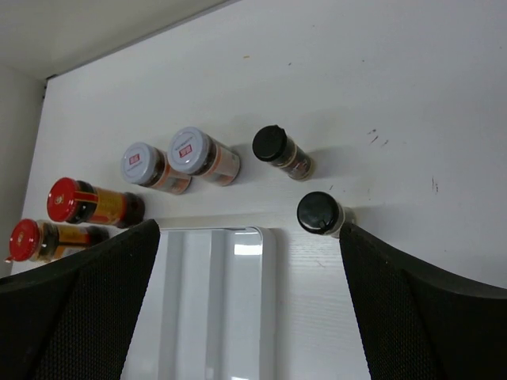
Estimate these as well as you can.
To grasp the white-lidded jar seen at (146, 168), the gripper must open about 6 centimeters.
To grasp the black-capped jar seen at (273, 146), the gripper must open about 3 centimeters.
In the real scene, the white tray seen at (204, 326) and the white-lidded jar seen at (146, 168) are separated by 24 centimeters, point to point.
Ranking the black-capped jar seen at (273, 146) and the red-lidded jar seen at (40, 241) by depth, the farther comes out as the red-lidded jar.
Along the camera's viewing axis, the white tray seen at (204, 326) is 44 centimeters out.
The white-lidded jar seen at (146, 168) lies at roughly 43 centimeters from the camera.
